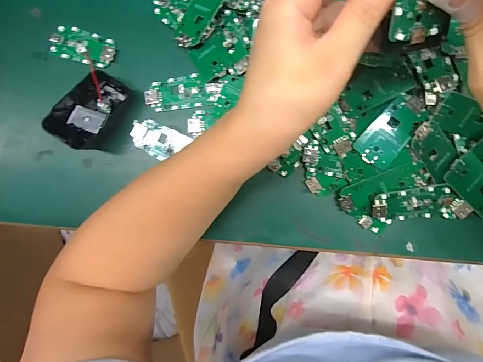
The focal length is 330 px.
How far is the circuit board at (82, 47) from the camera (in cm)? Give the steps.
Edge pixels: (49, 37), (116, 55)
True size ≈ 6.7 cm
Apparent size = sqrt((116 - 49)^2 + (55 - 37)^2) = 69 px
Distance = focal length * true size / apparent size = 330 * 6.7 / 69 = 32.0 cm
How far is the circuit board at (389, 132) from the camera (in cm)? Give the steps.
Edge pixels: (421, 99), (364, 161)
True size ≈ 6.9 cm
Apparent size = sqrt((421 - 364)^2 + (161 - 99)^2) = 84 px
Distance = focal length * true size / apparent size = 330 * 6.9 / 84 = 27.1 cm
